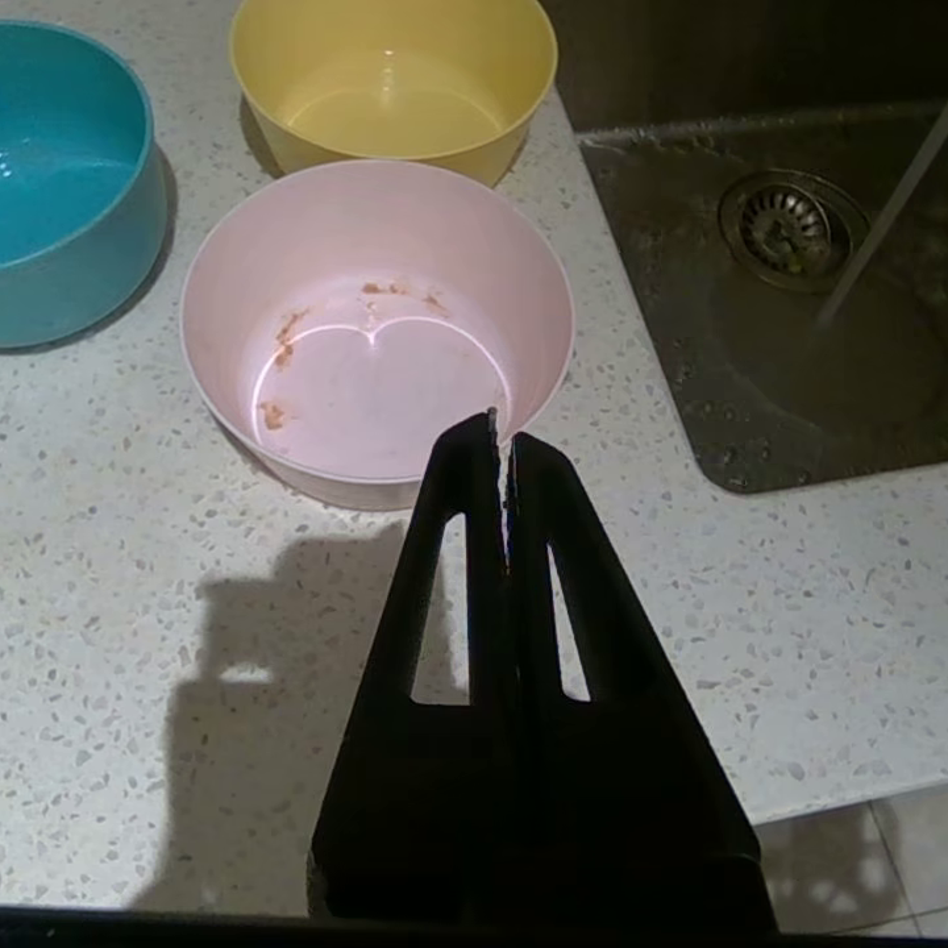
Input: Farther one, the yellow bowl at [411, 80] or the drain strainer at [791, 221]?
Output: the drain strainer
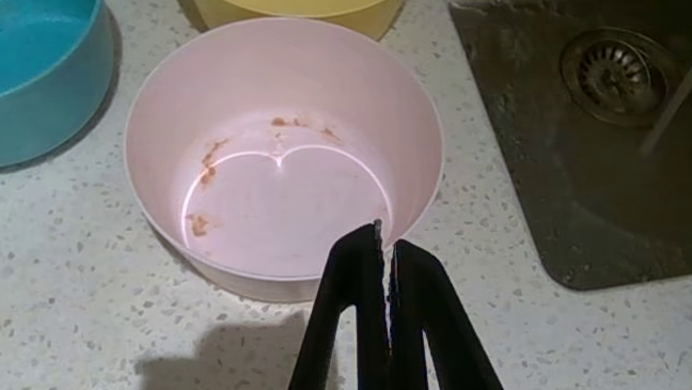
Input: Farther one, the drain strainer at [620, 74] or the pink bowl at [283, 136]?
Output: the drain strainer
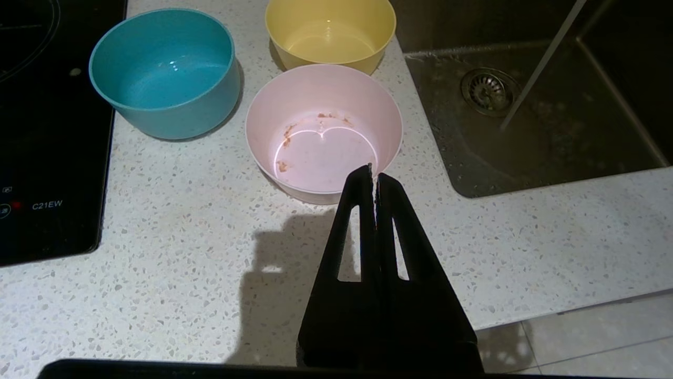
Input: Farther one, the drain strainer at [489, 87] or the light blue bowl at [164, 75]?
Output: the drain strainer
